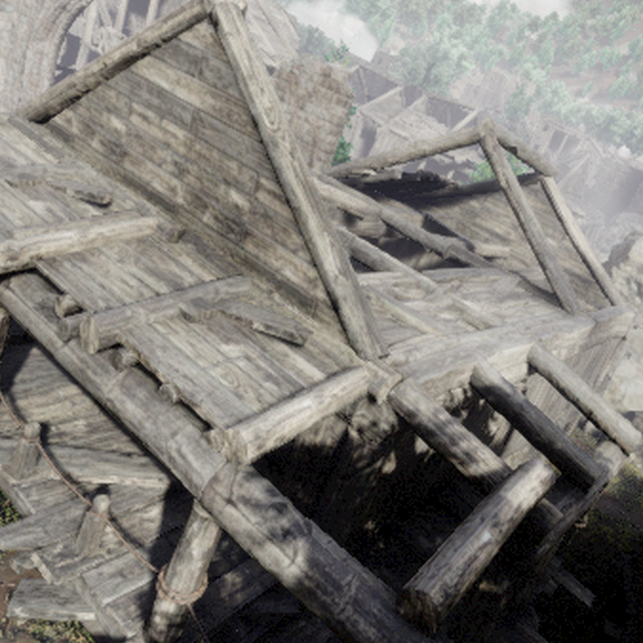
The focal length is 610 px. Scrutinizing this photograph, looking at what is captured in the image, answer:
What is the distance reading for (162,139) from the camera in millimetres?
9569

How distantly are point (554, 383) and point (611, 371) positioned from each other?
11.9m

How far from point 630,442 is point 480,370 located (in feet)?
10.5

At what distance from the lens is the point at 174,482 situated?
28.2 ft

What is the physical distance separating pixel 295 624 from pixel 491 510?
3.35 metres

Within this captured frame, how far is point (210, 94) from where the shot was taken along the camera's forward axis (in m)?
8.84

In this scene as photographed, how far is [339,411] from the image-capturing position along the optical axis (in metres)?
7.66

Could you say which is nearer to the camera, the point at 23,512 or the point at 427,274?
the point at 23,512

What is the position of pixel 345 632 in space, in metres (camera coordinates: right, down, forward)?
(0.21, 2.68, 5.01)

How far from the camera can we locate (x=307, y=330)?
763cm

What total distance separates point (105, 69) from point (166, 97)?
4.74 feet

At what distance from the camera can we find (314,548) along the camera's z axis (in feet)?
17.6

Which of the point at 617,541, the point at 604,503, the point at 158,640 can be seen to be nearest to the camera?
the point at 158,640

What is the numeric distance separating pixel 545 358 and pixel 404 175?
984cm

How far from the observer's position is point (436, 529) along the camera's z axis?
10.0 metres

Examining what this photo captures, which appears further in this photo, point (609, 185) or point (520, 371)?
point (609, 185)

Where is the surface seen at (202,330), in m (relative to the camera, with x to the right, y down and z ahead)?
(-1.44, 0.13, 7.53)

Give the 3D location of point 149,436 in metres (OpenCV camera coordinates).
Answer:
(-1.82, 1.24, 6.44)

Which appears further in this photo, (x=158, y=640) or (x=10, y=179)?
(x=10, y=179)

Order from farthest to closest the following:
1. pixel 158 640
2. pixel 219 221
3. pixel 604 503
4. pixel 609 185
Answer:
pixel 609 185 → pixel 604 503 → pixel 219 221 → pixel 158 640

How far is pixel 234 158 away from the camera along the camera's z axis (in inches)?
341

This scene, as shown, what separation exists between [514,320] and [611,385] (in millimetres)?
13320

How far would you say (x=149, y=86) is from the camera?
964 cm
